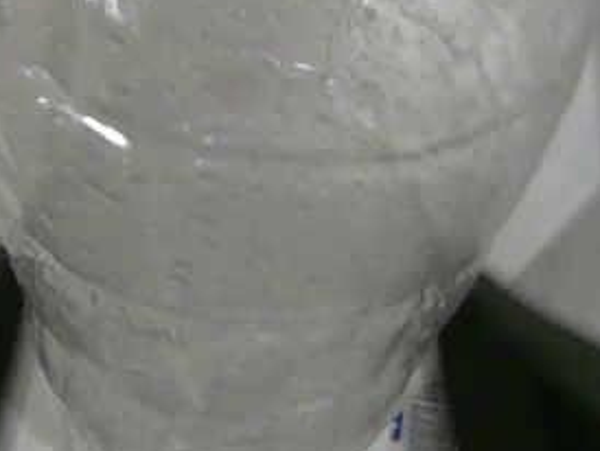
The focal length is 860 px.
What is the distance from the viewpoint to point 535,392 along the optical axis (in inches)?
3.71

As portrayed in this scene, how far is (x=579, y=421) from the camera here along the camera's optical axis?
0.267 ft

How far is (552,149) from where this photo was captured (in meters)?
0.451

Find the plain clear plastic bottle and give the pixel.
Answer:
[285, 60]

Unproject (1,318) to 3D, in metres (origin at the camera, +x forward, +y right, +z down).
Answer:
(0.136, -0.048, 0.015)

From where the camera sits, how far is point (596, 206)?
0.451 m

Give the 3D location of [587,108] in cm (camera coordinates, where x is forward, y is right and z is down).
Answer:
(44.1, 14.7, -6.0)

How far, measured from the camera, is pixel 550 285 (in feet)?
1.528

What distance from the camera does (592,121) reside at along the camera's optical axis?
0.442 meters

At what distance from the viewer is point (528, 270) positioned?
0.467 meters

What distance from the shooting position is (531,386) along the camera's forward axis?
0.095 m
